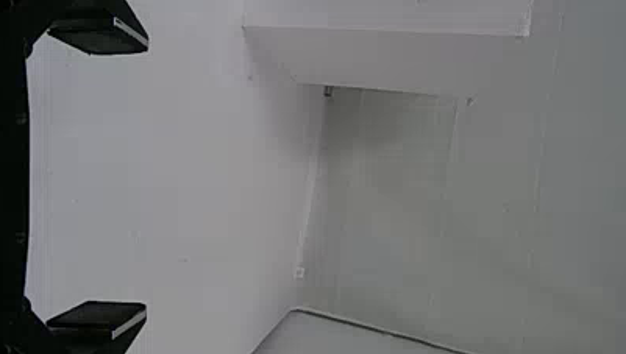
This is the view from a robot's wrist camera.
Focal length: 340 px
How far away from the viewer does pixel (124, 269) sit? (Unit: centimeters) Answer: Looks like 36.6 centimeters.
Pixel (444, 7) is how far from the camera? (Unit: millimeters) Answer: I'd say 438 millimeters.
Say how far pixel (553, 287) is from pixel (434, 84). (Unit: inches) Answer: Straight line: 25.6 inches.
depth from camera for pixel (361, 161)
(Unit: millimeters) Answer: Roughly 1006 millimeters from the viewpoint.
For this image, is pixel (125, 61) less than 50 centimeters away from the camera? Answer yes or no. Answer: yes
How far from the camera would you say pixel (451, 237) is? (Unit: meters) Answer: 0.937 meters.
